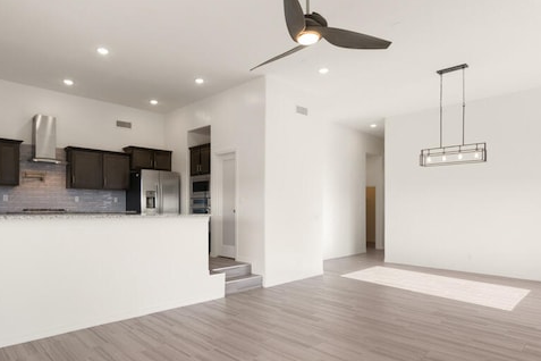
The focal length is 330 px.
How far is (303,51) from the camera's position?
4.94 metres

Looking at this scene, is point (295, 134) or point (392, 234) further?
point (392, 234)

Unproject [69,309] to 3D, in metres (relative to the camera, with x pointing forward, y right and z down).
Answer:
(3.53, -2.32, 1.48)

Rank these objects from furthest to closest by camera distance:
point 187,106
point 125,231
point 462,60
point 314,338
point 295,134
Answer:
1. point 187,106
2. point 295,134
3. point 462,60
4. point 125,231
5. point 314,338

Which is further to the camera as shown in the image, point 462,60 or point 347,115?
point 347,115

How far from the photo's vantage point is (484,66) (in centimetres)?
562

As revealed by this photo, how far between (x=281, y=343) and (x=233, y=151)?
3839 mm

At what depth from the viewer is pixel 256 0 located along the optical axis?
12.1 feet

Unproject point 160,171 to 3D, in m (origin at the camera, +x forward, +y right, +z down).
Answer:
(7.22, -2.48, -0.17)

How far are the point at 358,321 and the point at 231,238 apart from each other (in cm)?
301

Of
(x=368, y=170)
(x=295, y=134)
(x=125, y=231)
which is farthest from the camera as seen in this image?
(x=368, y=170)

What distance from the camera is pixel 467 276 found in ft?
22.4

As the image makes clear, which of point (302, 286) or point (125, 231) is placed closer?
point (125, 231)

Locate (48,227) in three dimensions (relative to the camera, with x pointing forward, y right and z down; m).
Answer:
(3.48, -2.49, 0.53)

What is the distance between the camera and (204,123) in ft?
23.0

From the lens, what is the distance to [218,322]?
384cm

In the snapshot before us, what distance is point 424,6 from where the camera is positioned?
3.91 metres

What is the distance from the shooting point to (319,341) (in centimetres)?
337

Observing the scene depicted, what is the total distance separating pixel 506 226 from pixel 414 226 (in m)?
1.75

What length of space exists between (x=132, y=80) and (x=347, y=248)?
6926mm

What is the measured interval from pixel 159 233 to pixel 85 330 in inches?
57.2

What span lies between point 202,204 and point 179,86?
8.19 ft

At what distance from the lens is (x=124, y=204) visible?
726 centimetres
